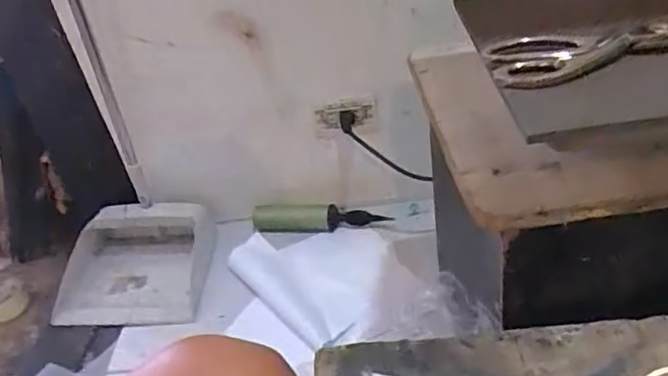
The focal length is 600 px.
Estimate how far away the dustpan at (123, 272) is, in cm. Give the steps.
Edges: (66, 266), (210, 265)
Real span ≈ 27.4 cm
Apparent span = √((210 - 66)² + (266 - 265)²) = 144 px
Depth = focal length × real span / apparent span = 600 × 27.4 / 144 = 114.2 cm
